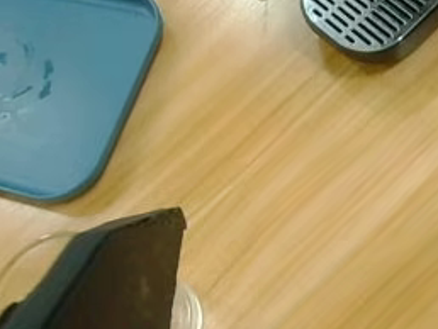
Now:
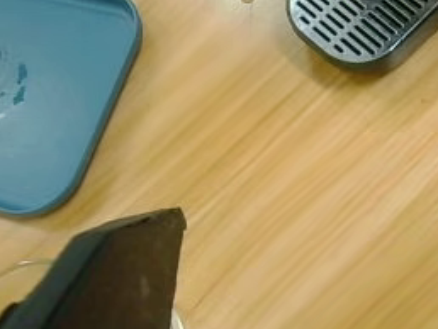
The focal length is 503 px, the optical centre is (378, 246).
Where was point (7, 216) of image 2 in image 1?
[33, 201]
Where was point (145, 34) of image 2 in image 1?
[165, 30]
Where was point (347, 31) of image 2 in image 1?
[357, 22]
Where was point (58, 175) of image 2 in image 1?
[82, 163]
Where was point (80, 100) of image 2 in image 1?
[103, 93]
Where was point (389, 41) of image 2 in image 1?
[398, 31]
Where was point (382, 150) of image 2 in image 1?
[392, 136]
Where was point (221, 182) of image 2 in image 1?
[237, 168]
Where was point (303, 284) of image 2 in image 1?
[315, 264]
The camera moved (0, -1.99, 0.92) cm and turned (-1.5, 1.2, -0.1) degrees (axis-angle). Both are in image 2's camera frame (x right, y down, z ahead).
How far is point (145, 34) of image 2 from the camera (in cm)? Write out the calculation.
Same point in image 1: (165, 30)
Lens distortion: small
Corrected for the turn = (165, 30) rotated by (1.5, -1.2, 0.1) degrees = (150, 12)
Parallax in y = 12 - 34 = -22 px
Pixels from centre = 12 - 246 = -234 px
Depth = (focal length * move down - pixels from centre * move ahead) / parallax = (503 * (-1.99) - (-234) * 0.92) / (-22) = (-1000.97 - (-215.28)) / (-22) = -785.69 / (-22) = 35.7 cm
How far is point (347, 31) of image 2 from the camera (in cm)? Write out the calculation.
Same point in image 1: (357, 22)
Lens distortion: small
Corrected for the turn = (357, 22) rotated by (1.5, -1.2, 0.1) degrees = (347, 6)
Parallax in y = 6 - 31 = -25 px
Pixels from centre = 6 - 246 = -240 px
Depth = (focal length * move down - pixels from centre * move ahead) / parallax = (503 * (-1.99) - (-240) * 0.92) / (-25) = (-1000.97 - (-220.8)) / (-25) = -780.17 / (-25) = 31.2 cm
